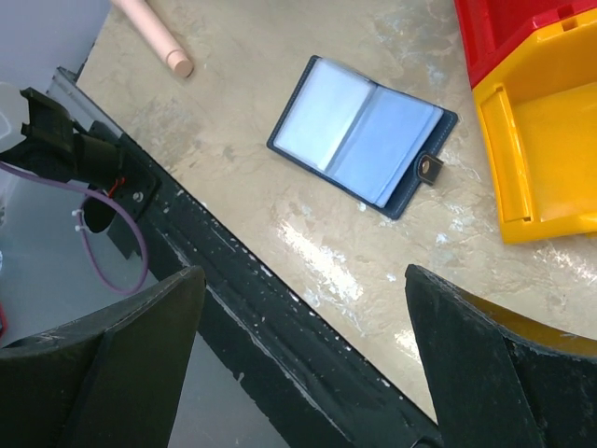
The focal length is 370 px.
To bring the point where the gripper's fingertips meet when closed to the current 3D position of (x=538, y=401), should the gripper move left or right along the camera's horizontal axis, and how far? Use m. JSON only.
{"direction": "right", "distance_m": 0.042}

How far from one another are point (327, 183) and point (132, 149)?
1.048ft

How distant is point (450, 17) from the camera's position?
1.055 ft

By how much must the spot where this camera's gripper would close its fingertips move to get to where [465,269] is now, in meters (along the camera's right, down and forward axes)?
(0.129, 0.014, 0.142)

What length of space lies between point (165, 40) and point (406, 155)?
36.8cm

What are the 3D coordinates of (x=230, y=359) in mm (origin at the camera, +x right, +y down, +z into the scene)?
(-80, 138, 388)

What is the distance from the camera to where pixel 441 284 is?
11.6 centimetres

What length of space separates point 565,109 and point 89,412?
12.93 inches

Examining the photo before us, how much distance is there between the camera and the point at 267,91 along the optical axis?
1.365 feet

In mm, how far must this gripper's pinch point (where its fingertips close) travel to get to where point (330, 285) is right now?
204

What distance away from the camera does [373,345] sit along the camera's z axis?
0.32m

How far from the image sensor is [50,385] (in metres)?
0.06

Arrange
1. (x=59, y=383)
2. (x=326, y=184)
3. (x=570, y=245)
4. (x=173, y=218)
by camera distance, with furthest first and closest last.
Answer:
1. (x=173, y=218)
2. (x=326, y=184)
3. (x=570, y=245)
4. (x=59, y=383)

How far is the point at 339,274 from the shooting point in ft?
1.13

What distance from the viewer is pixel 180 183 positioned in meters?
0.47

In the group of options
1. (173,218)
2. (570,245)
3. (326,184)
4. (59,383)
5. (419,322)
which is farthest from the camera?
(173,218)

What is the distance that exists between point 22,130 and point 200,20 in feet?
0.85

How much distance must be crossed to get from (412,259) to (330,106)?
0.16m

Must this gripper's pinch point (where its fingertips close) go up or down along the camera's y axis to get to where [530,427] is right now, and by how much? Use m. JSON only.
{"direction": "down", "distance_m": 0.019}

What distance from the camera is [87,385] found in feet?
0.23

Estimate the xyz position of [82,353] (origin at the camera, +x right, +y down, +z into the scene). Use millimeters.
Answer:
(-43, 24, 70)

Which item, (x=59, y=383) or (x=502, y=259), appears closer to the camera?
(x=59, y=383)

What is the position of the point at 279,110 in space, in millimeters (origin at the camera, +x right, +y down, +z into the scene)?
(-29, -131, 404)

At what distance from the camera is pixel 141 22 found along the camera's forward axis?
19.70 inches

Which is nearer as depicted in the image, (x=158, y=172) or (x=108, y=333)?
(x=108, y=333)

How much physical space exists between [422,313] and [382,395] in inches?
8.46

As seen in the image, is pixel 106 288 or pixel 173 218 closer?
pixel 173 218
